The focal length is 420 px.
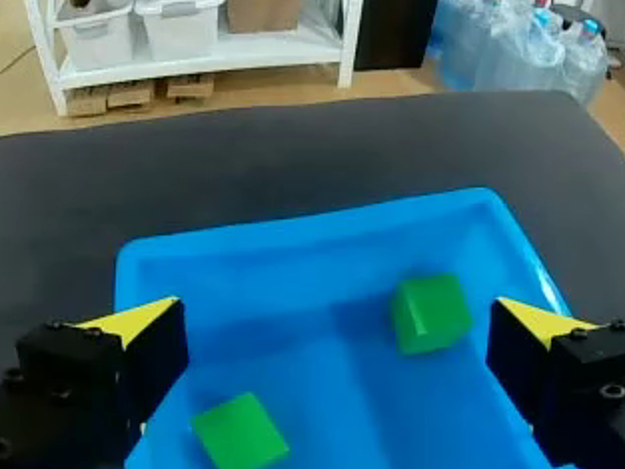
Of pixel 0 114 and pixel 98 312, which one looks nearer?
pixel 98 312

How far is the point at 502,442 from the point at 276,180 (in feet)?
0.692

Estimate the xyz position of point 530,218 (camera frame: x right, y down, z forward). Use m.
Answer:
(0.153, -0.007, 0.272)

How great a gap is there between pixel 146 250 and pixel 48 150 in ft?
0.666

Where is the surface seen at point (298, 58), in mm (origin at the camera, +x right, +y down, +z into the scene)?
(-58, -623, 1416)

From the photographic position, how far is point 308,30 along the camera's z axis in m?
1.481

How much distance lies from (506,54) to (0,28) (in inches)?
103.20

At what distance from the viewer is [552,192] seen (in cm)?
28.7

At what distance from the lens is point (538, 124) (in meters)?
0.339

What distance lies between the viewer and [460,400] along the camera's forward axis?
193 millimetres

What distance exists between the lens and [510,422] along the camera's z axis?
0.185 metres

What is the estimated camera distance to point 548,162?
307 mm

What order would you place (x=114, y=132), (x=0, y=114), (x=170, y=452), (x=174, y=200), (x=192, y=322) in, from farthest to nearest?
(x=0, y=114), (x=114, y=132), (x=174, y=200), (x=192, y=322), (x=170, y=452)

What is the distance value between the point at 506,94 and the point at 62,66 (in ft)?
4.908

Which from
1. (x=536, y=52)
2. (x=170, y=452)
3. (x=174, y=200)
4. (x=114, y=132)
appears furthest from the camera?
(x=536, y=52)

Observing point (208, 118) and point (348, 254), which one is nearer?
point (348, 254)

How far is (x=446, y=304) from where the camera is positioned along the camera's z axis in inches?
7.62

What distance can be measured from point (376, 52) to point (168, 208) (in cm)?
148.4

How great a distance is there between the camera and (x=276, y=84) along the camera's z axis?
59.48 inches

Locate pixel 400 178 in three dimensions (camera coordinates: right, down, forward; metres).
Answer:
(0.061, -0.039, 0.289)

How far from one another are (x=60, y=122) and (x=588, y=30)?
195.6 cm

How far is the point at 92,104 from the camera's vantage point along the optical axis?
4.474 feet

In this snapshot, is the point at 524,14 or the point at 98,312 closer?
the point at 98,312
